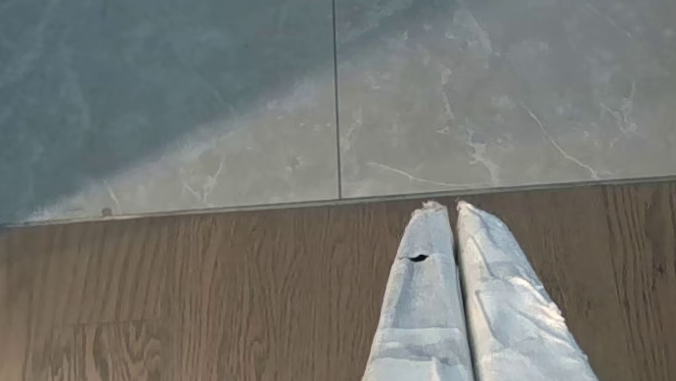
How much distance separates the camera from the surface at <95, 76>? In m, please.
Around 0.891 meters.
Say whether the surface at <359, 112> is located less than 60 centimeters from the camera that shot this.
No
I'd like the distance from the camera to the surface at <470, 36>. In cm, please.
Around 86.0 centimeters.
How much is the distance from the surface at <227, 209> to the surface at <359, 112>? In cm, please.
Looks like 20.6 centimeters.
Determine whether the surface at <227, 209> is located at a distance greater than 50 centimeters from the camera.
Yes
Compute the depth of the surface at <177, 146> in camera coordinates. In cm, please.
It's 83.1 centimeters away.
